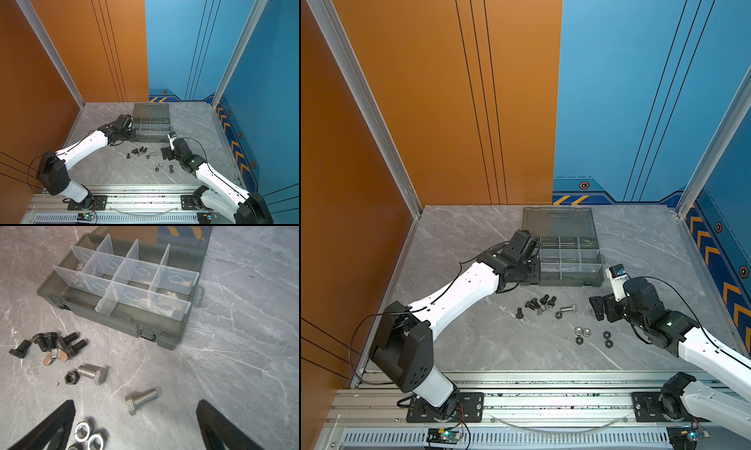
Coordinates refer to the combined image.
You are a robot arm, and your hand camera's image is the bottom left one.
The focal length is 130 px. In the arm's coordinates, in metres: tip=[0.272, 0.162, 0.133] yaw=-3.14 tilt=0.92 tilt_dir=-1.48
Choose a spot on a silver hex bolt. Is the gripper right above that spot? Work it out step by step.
Silver hex bolt: at (146, 396)
Going straight down, the gripper lands at: (142, 402)
Gap right in the image: about 0.007 m
Gap up in the image: about 0.007 m
Image right, in the arm's axes = (cos(yaw), sin(yaw)) = (cos(-3.14), sin(-3.14)) = (-1.000, -0.002)
Image up, in the arm's axes = (-sin(yaw), cos(yaw)) = (0.002, -1.000)
Move = gap right * image right + gap up * image up = 0.007 * (-1.000, -0.002) + 0.007 * (0.002, -1.000) = (-0.007, -0.007) m
Target = tip + move = (0.272, 0.162) + (-0.007, -0.007) = (0.265, 0.155) m
Distance to move = sqrt((-0.007)^2 + (-0.007)^2) = 0.010 m
Lined up (within 0.02 m)? 0.010 < 0.02, so yes
